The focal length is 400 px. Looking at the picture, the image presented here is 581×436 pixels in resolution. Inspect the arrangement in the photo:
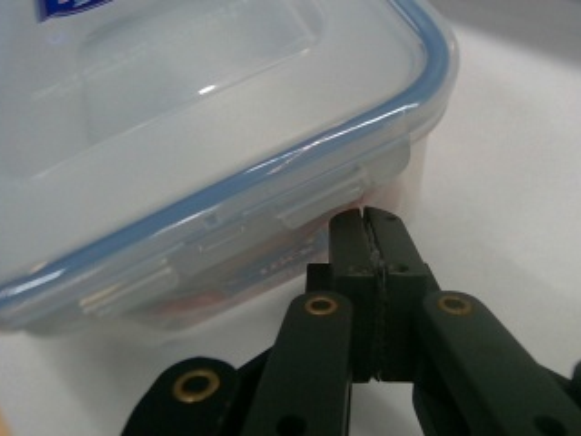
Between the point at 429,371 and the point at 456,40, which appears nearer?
the point at 429,371

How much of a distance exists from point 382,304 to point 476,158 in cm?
9.0

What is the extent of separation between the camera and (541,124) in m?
0.140

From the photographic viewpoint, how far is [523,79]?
150mm

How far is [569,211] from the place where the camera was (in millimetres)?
124

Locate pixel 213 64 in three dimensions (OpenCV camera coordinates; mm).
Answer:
(-35, -71, 185)

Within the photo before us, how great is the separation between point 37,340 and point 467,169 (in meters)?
0.175

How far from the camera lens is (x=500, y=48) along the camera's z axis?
6.28 inches

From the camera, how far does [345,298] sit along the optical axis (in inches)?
2.87

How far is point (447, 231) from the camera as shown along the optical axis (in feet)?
0.435

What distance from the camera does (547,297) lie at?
0.377 feet

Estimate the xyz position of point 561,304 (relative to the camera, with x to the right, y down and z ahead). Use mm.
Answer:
(83, 27, 113)

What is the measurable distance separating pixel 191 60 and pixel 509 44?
5.61 inches

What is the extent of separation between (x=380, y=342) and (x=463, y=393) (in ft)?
0.089

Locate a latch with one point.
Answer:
(307, 213)

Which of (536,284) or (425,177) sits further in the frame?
(425,177)

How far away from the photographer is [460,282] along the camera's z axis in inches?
4.90

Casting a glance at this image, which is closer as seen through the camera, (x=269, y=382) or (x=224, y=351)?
(x=269, y=382)
